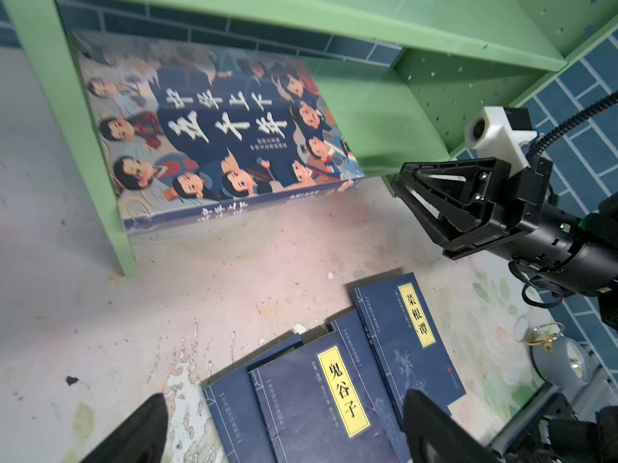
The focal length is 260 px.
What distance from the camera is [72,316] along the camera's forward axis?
0.238 m

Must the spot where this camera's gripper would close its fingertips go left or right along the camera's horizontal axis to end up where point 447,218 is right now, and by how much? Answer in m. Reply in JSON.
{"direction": "right", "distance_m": 0.132}

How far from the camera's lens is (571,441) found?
416mm

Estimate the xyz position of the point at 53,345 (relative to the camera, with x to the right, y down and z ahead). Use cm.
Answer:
(-25.0, 10.3, 22.1)

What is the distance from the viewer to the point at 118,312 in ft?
0.847

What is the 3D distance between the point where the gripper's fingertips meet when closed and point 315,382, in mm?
244

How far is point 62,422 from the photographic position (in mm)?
202

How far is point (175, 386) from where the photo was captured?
253 mm

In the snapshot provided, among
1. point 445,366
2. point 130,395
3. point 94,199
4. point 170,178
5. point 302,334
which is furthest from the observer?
point 445,366

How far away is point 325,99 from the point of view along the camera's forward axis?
14.80 inches

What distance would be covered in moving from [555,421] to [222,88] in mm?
684

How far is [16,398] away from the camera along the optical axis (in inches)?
7.66

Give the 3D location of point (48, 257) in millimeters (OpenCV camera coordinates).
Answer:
(-280, 25, 251)

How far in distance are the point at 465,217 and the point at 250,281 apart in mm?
248

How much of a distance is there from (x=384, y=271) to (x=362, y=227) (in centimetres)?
8.3

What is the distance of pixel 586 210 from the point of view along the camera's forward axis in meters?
0.639

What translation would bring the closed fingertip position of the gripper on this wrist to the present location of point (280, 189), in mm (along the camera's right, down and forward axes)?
(-17, -92, 145)

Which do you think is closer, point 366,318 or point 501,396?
point 366,318

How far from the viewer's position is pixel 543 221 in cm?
23.3

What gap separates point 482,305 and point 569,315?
1.000ft

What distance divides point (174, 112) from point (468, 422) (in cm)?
55.3

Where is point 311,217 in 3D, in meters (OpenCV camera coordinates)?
(0.001, -0.019, 0.442)

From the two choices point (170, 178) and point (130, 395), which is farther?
point (130, 395)

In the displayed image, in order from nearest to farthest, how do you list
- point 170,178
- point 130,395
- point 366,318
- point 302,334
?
point 170,178
point 130,395
point 302,334
point 366,318

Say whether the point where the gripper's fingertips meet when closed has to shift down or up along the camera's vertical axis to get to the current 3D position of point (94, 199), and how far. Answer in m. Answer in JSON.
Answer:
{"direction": "up", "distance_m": 0.077}

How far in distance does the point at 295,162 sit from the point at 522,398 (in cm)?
57.2

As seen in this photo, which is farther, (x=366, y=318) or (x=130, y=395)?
(x=366, y=318)
